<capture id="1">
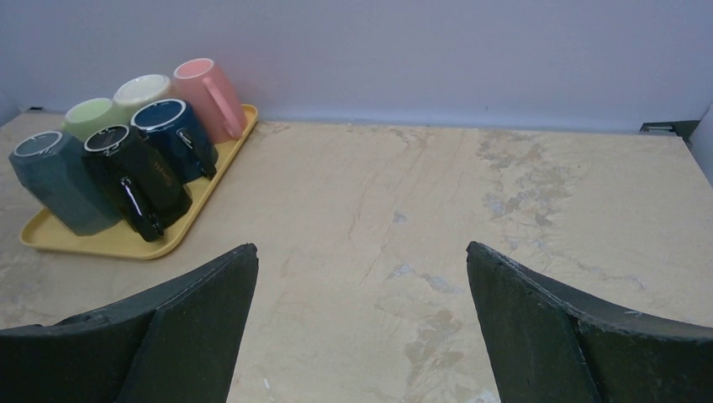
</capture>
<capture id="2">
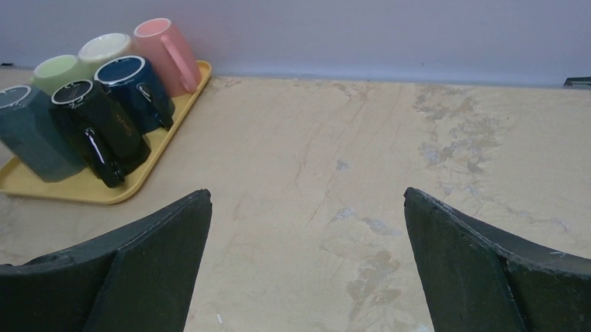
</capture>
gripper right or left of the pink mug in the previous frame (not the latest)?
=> right
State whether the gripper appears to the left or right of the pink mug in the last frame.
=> right
